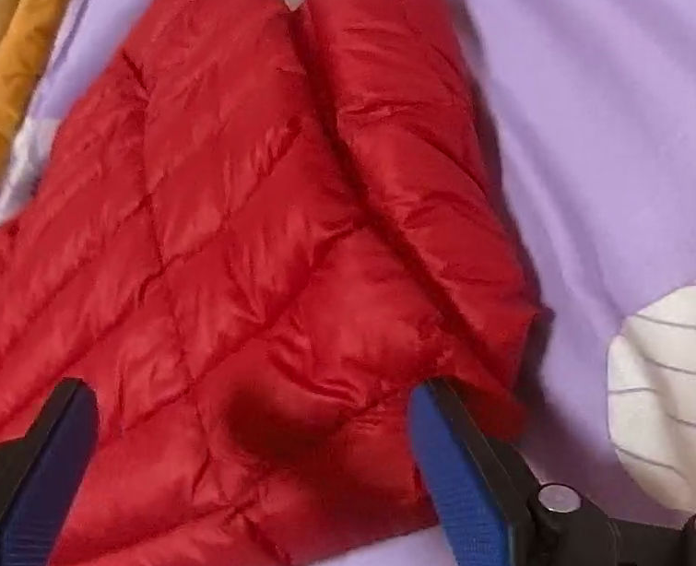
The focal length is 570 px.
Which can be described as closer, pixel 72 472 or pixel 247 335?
pixel 72 472

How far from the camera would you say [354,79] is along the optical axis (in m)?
0.160

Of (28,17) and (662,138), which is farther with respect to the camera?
(28,17)

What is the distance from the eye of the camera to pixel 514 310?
0.422ft

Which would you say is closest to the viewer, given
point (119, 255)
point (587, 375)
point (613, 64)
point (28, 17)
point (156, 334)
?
point (587, 375)

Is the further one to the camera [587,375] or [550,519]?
[587,375]

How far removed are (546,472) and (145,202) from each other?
0.156 m

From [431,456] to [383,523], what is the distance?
3.8cm

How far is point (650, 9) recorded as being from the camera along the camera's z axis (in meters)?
0.135

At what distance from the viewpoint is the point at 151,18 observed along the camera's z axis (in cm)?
25.5

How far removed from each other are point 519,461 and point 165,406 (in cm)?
10.6

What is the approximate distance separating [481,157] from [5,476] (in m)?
0.138

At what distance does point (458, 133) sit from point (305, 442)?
0.091 m

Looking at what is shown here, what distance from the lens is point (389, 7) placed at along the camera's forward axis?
16.9 cm

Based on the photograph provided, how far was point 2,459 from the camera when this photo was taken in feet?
0.254

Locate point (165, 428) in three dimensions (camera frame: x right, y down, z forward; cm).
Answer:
(-5.1, 4.2, 15.3)

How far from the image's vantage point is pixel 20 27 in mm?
444

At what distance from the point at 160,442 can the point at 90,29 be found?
1.425 ft

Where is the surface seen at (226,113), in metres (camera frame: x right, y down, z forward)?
(-0.039, -0.055, 0.175)

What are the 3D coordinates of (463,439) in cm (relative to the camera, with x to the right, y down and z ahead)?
(2.0, 2.6, 9.3)

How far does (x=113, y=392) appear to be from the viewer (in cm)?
16.9

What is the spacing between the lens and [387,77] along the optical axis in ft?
0.516

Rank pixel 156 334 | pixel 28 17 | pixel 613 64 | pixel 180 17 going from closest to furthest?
pixel 613 64, pixel 156 334, pixel 180 17, pixel 28 17
